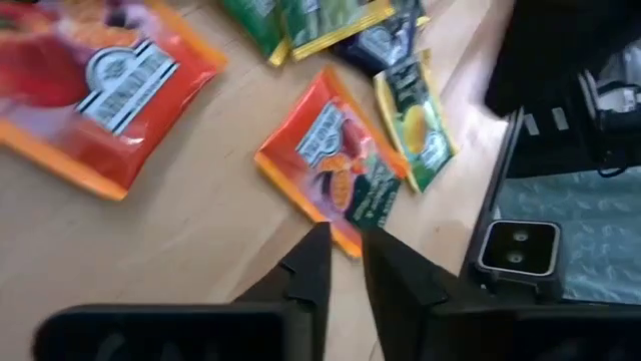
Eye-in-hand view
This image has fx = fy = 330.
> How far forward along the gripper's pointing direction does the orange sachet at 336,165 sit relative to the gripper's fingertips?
About 5.2 centimetres
